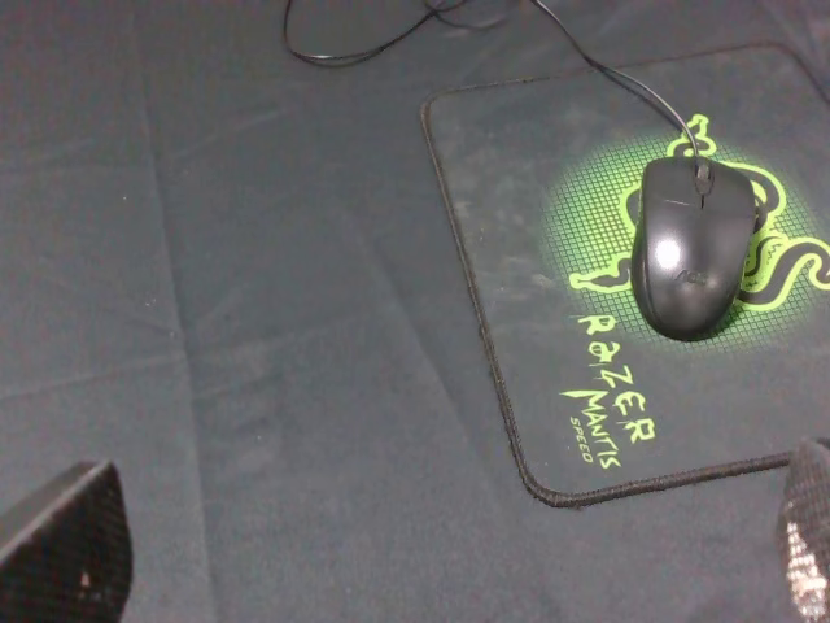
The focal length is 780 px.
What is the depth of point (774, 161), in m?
0.455
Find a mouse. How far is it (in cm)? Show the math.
Location: (695, 223)
Edge pixels: (635, 241), (746, 256)
Apparent span = √((746 - 635)² + (256 - 241)²) = 112 px
Real span ≈ 5.3 cm
Depth = focal length · real span / apparent span = 780 · 5.3 / 112 = 36.9 cm
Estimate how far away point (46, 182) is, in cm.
46.5
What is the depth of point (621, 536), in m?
0.347
